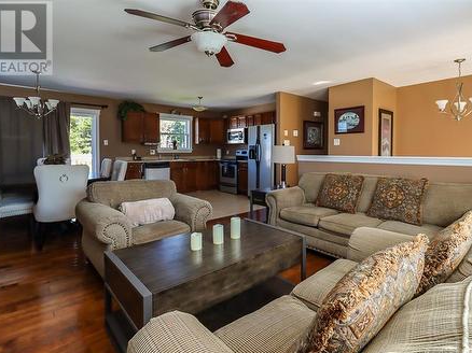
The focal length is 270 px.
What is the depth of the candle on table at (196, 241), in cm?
185.9
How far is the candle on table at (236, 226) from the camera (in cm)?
211.9
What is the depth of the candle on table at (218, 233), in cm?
197.7
